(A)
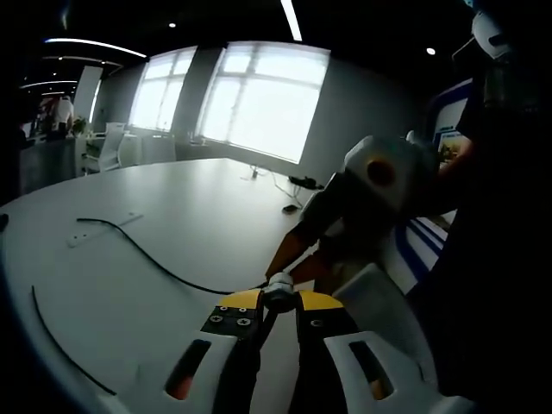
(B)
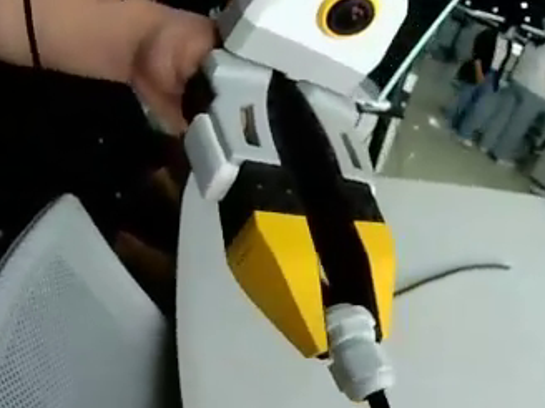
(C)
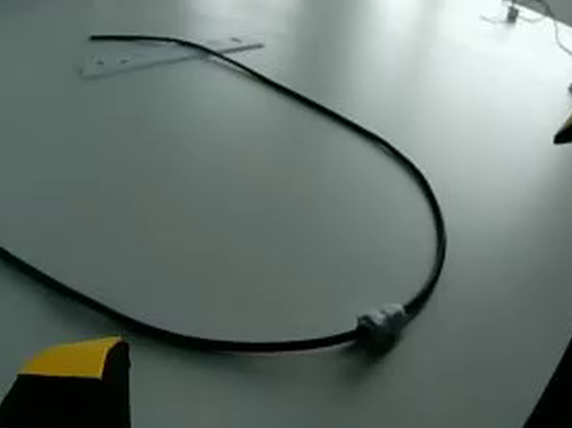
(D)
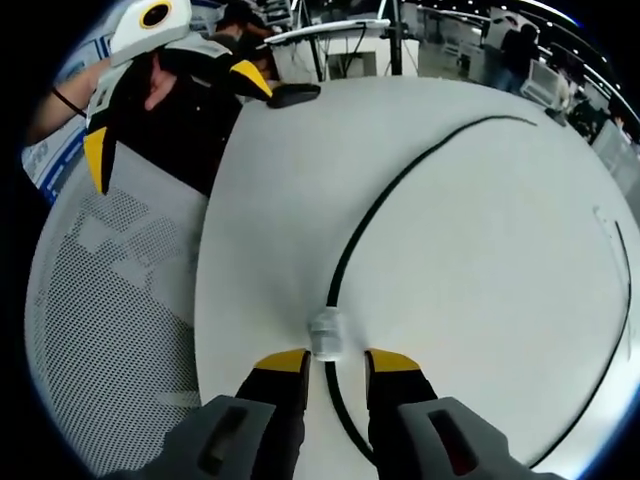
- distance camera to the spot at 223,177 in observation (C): 0.4 meters.
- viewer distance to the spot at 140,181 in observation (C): 0.4 meters.
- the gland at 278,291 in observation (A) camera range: 0.1 meters.
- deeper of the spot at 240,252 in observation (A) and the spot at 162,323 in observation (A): The spot at 240,252 in observation (A).
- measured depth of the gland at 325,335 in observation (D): 0.1 meters.
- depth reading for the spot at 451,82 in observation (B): 4.6 meters.
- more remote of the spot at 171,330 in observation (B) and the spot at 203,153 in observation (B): The spot at 171,330 in observation (B).
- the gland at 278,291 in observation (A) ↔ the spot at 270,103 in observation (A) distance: 2.7 meters.
